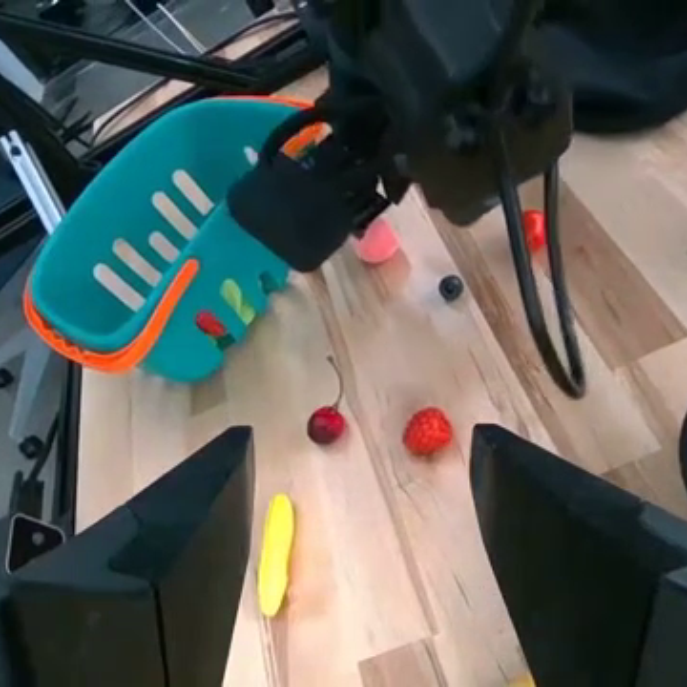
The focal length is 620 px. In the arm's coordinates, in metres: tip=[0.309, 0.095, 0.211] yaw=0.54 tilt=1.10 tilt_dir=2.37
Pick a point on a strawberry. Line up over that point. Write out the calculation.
Strawberry: pixel (428, 428)
Going straight down, the gripper lands at: (573, 678)
Offset right in the image ≈ -0.041 m
Offset up in the image ≈ 0.124 m
Image right, in the arm's axes = (cos(yaw), sin(yaw)) = (cos(0.54), sin(0.54)) = (0.858, 0.514)
Image up, in the arm's axes = (-sin(yaw), cos(yaw)) = (-0.514, 0.858)
Move = offset right × image right + offset up × image up = -0.041 × (0.858, 0.514) + 0.124 × (-0.514, 0.858) = (-0.099, 0.085) m
Target = tip + move = (0.309, 0.095) + (-0.099, 0.085) = (0.210, 0.180) m
Distance to move = √((-0.099)² + 0.085²) = 0.130 m
Already lined up (within 0.02 m)? 0.130 ≥ 0.02, so no
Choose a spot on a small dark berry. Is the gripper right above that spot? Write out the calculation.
Small dark berry: pixel (449, 285)
Going straight down, the gripper lands at: (573, 678)
Offset right in the image ≈ -0.016 m
Offset up in the image ≈ 0.228 m
Image right, in the arm's axes = (cos(yaw), sin(yaw)) = (cos(0.54), sin(0.54)) = (0.858, 0.514)
Image up, in the arm's axes = (-sin(yaw), cos(yaw)) = (-0.514, 0.858)
Move = offset right × image right + offset up × image up = -0.016 × (0.858, 0.514) + 0.228 × (-0.514, 0.858) = (-0.131, 0.187) m
Target = tip + move = (0.309, 0.095) + (-0.131, 0.187) = (0.178, 0.282) m
Distance to move = √((-0.131)² + 0.187²) = 0.228 m
Lined up (within 0.02 m)? 0.228 ≥ 0.02, so no
